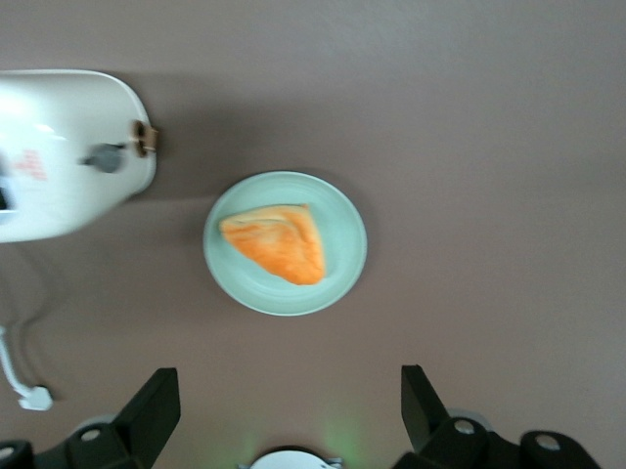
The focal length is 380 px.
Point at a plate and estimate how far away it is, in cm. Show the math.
Location: (230, 264)
Edge pixels: (203, 243), (365, 243)
Apparent size = 365 - 203 = 162 px
Real size ≈ 20.3 cm
Distance = focal length × real size / apparent size = 380 × 20.3 / 162 = 47.6 cm
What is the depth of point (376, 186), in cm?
46.5
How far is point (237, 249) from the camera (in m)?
0.481
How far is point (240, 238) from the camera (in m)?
0.450
